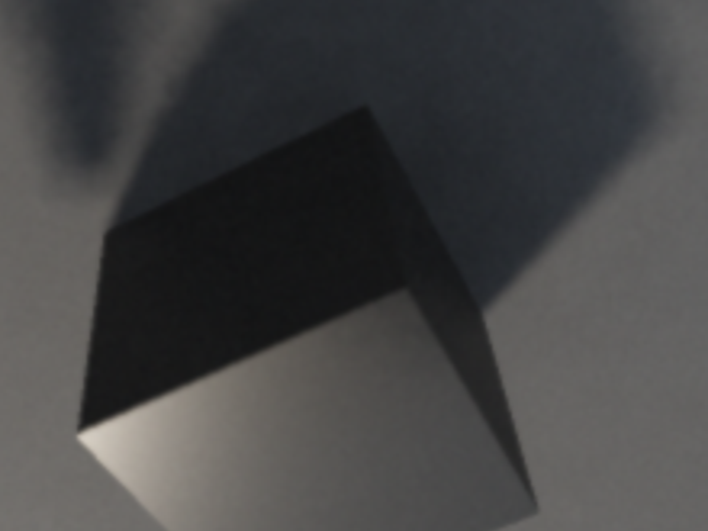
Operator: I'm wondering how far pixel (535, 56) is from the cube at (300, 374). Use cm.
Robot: Roughly 4.4 cm
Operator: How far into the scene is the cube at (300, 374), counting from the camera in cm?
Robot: Roughly 9.9 cm
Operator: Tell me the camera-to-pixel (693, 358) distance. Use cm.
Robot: Roughly 14.6 cm
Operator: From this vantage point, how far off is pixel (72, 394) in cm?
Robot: Roughly 14.0 cm
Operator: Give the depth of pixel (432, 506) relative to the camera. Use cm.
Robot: Roughly 11.0 cm
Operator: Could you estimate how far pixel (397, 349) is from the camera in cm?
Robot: Roughly 9.8 cm
